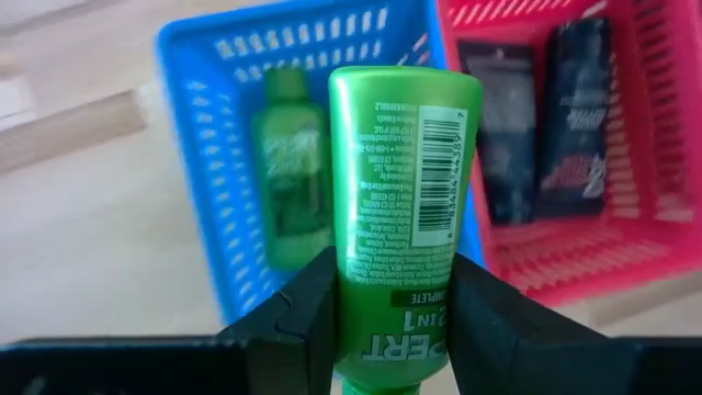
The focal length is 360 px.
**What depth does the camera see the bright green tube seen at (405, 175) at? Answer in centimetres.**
7.4 centimetres

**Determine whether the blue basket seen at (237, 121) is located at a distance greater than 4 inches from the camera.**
Yes

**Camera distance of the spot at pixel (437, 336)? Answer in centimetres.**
8.3 centimetres

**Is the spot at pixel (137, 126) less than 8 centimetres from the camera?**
No

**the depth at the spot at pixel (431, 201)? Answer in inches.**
3.0 inches

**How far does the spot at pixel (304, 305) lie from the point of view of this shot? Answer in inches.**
2.7 inches

